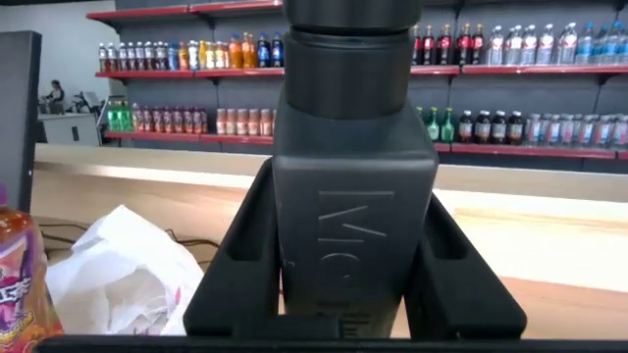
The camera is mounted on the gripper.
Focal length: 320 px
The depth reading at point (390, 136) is 70 mm.
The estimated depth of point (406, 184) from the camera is 68 mm.
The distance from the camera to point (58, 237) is 624 mm.
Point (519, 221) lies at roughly 458 mm from the camera.
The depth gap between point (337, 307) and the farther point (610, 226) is 334 mm.
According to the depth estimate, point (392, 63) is 69 mm from the camera.
